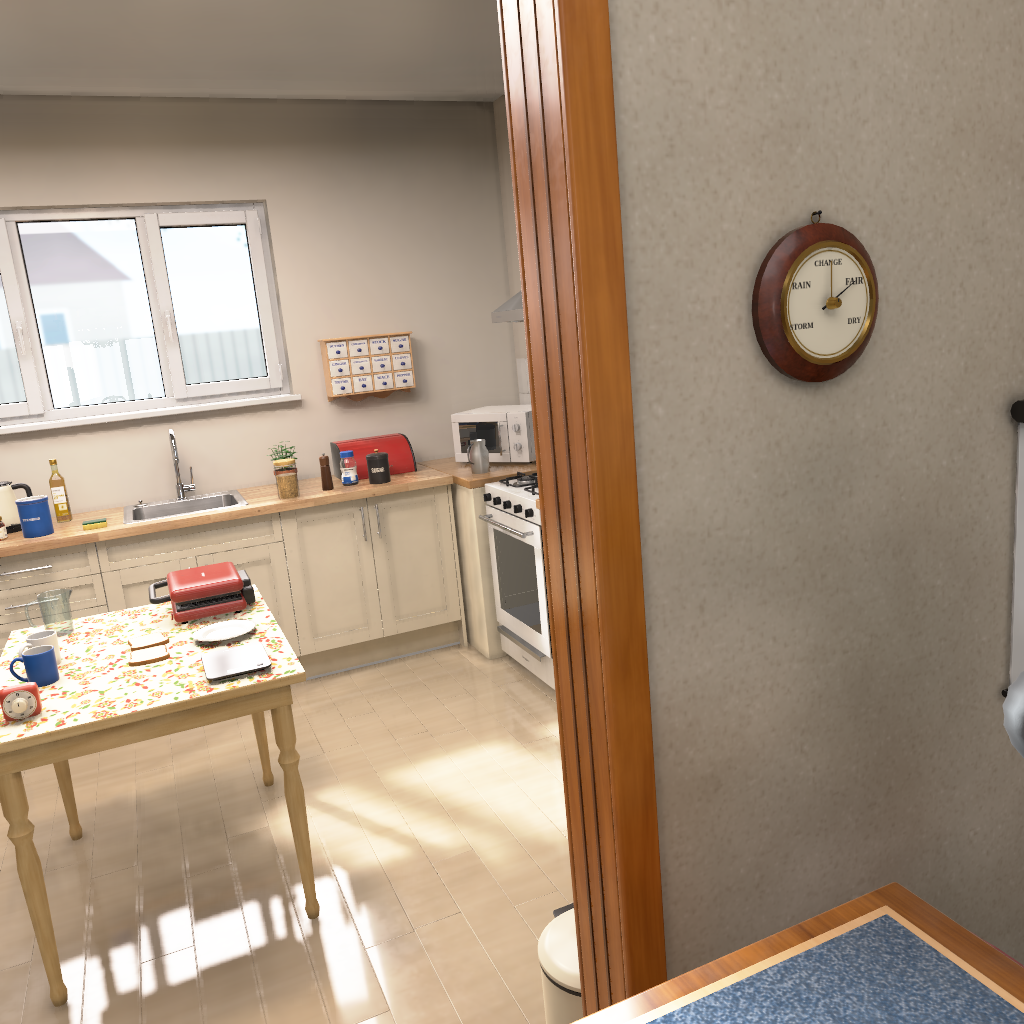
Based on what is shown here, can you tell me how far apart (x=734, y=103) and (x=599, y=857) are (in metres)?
1.126

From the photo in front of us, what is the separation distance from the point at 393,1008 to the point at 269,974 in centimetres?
38.1

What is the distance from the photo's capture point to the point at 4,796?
6.896 feet

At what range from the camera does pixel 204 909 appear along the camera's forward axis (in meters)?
2.578

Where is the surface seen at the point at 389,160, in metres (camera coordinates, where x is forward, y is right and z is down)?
(4.534, -0.641, -1.839)

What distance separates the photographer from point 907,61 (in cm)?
129.5

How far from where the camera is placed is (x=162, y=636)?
8.755ft

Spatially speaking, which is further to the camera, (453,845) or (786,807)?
(453,845)

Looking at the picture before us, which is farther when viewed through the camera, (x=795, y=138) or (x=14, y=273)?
(x=14, y=273)

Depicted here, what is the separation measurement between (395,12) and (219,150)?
135.3 centimetres

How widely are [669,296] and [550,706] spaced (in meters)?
2.772

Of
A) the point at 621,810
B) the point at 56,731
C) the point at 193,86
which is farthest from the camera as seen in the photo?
the point at 193,86

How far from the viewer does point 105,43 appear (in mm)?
3322

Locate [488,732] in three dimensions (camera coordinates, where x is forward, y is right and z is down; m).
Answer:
(3.537, -0.096, 0.900)

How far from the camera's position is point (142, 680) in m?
2.353

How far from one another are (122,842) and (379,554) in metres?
1.715

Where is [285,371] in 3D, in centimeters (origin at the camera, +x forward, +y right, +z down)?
(457.3, -119.5, -74.1)

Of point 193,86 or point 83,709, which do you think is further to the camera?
point 193,86

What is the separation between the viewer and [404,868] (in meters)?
2.687

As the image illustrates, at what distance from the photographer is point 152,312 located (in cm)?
427.4

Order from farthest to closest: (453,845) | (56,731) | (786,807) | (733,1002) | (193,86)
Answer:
(193,86) → (453,845) → (56,731) → (786,807) → (733,1002)

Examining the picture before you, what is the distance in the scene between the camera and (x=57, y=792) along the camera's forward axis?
3369mm

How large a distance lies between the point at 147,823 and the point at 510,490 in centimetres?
194.0
